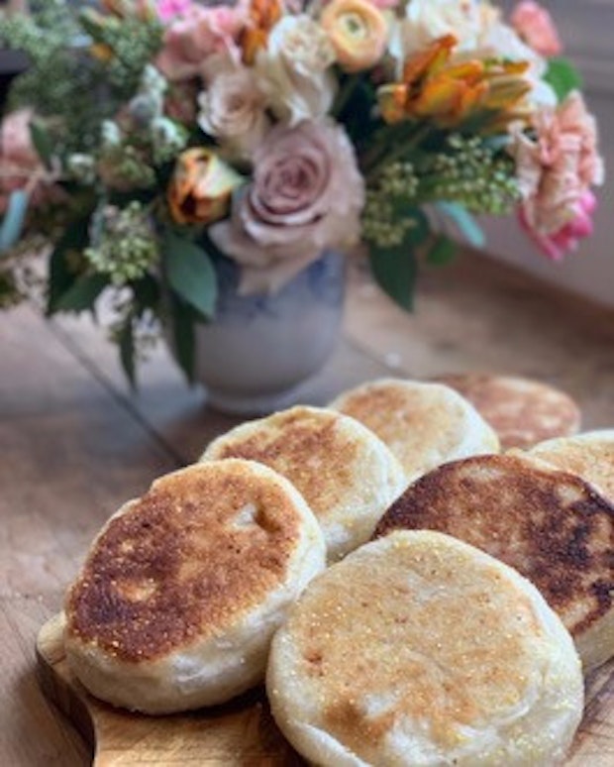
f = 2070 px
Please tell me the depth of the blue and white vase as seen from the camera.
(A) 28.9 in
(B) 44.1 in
B
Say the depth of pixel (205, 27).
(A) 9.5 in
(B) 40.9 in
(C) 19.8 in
B
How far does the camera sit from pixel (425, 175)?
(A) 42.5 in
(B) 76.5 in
A
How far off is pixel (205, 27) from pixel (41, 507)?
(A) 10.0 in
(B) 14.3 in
A
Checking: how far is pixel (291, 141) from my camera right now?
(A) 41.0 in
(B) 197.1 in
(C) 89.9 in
A
